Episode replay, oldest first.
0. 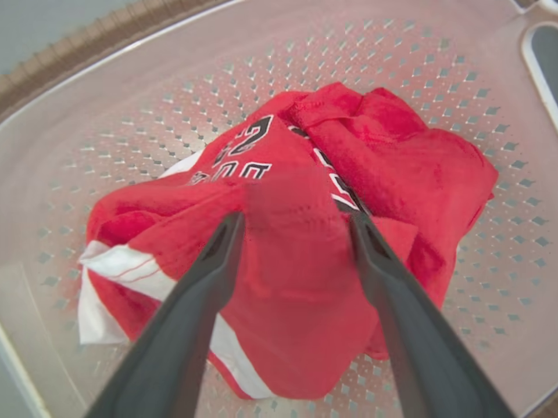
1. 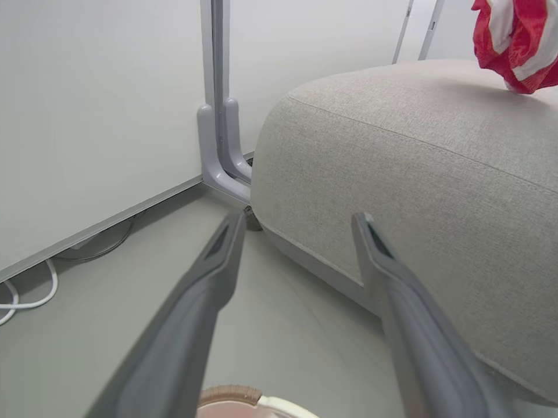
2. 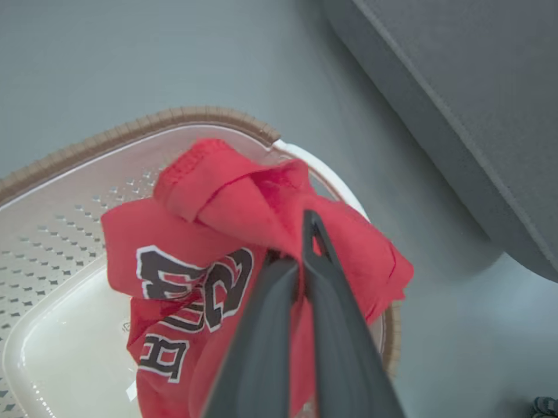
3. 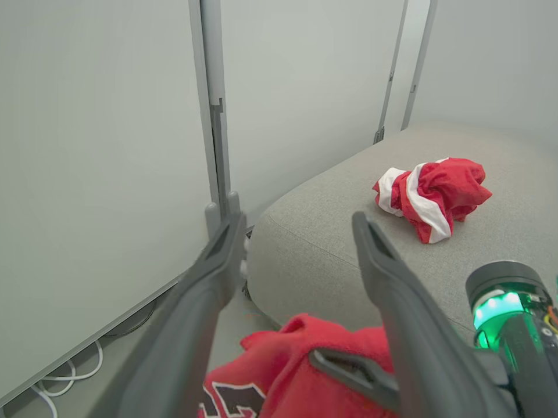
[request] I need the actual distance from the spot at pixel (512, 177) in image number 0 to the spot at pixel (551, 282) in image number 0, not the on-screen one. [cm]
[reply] I'd say 6.5 cm.
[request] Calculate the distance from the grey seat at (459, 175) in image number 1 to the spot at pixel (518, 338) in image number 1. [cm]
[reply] My estimate is 18.8 cm.
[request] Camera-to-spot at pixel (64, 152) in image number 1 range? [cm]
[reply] About 43.8 cm.
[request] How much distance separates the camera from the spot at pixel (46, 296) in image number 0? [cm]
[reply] Estimated at 15.5 cm.
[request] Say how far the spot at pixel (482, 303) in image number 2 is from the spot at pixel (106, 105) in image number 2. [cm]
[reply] Roughly 54.9 cm in a straight line.
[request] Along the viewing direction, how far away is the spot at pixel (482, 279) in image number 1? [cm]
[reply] 28.0 cm.
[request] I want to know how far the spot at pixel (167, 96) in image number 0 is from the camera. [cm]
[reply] Looks like 15.5 cm.
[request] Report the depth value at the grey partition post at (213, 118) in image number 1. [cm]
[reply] Estimated at 63.1 cm.
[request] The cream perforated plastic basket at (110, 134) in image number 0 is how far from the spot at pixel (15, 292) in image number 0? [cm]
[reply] The distance is about 8.8 cm.
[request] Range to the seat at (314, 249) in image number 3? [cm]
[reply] Looks like 48.4 cm.
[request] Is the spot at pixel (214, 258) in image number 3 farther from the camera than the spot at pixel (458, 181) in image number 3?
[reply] no
